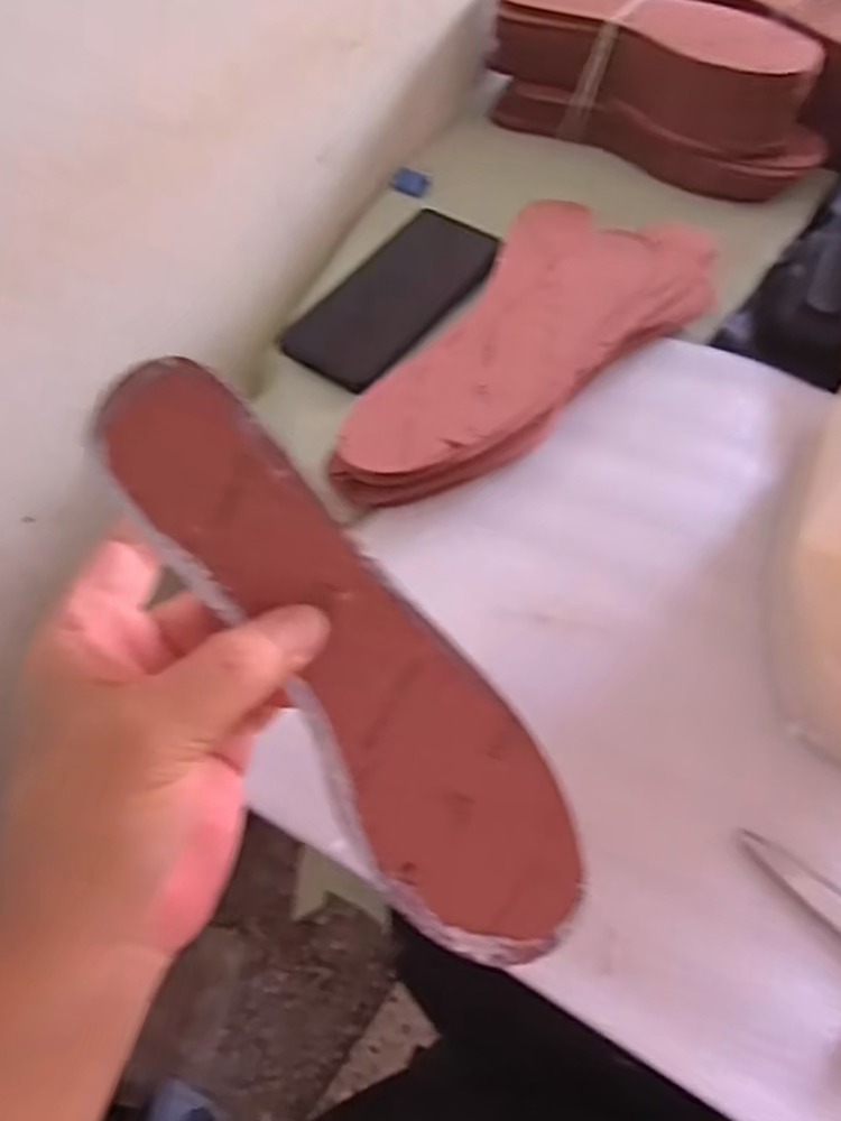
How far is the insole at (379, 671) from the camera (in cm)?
27.7
